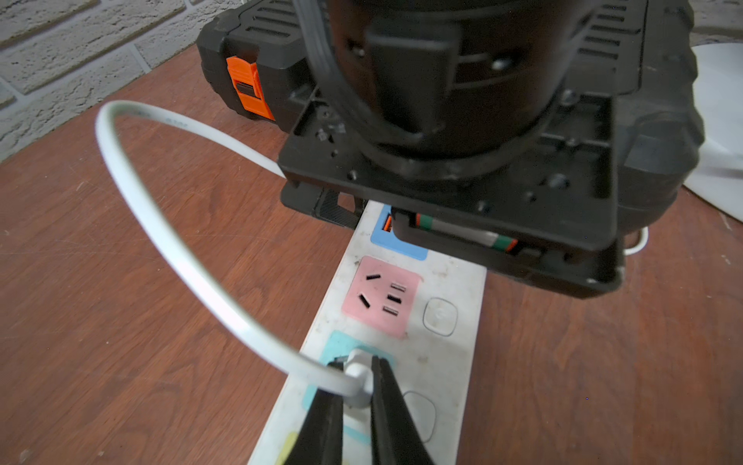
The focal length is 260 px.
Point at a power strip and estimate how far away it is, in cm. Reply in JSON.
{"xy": [429, 357], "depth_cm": 11.8}
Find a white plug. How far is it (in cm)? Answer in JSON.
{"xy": [357, 369], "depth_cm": 9.0}
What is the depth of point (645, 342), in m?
0.14
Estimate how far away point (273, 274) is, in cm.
18.1
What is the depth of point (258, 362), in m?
0.15
